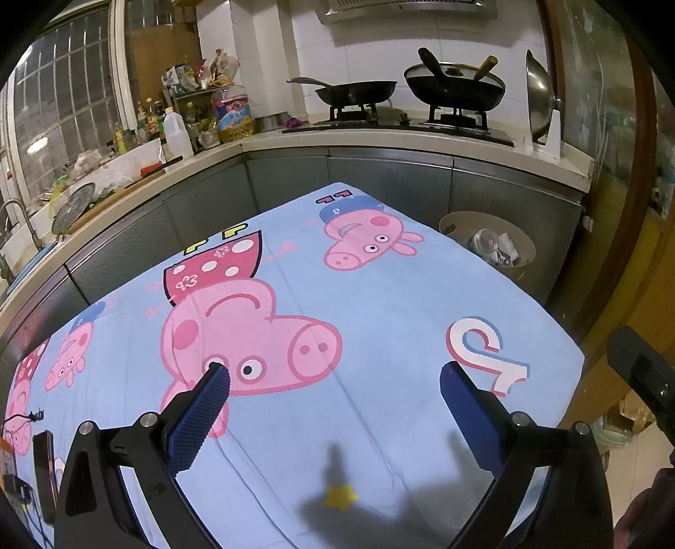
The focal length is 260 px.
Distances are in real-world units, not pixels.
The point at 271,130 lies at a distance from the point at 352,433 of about 124 centimeters.
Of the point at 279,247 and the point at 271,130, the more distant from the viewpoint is the point at 271,130.
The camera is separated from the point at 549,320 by 25 centimeters.
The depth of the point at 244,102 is 88 centimeters.
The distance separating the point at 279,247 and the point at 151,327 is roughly 24 centimeters.
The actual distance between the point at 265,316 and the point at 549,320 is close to 37 centimeters.
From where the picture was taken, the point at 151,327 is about 31 centimeters away.
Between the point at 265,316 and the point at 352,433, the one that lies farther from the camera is the point at 265,316.
